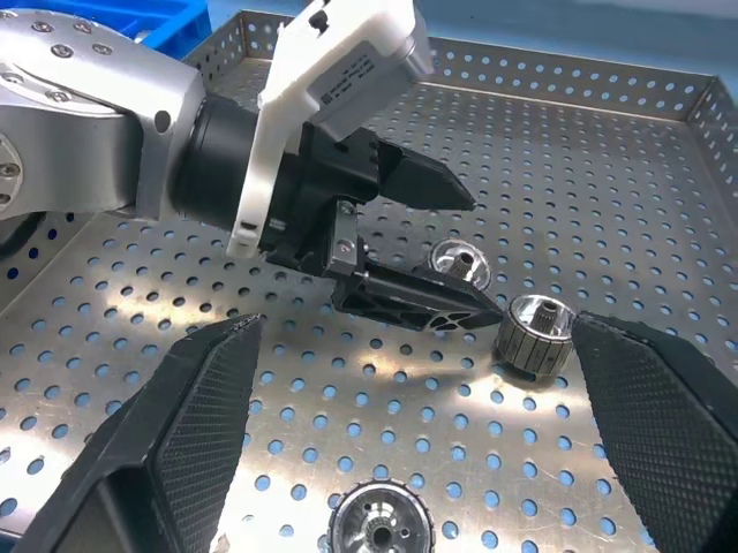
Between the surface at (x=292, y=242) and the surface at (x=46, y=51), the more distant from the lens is the surface at (x=292, y=242).
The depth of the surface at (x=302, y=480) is 18.8 centimeters.
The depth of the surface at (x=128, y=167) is 14.7 centimeters.
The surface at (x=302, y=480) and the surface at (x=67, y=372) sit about 12.5 centimeters from each other.
